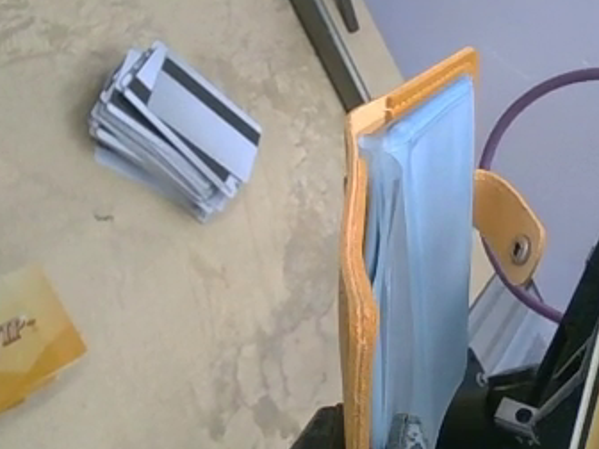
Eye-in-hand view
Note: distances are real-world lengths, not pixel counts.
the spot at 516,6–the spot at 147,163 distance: 17.5 in
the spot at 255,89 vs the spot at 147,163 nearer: the spot at 147,163
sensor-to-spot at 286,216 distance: 24.4 in
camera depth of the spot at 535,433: 9.3 in
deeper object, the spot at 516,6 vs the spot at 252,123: the spot at 516,6
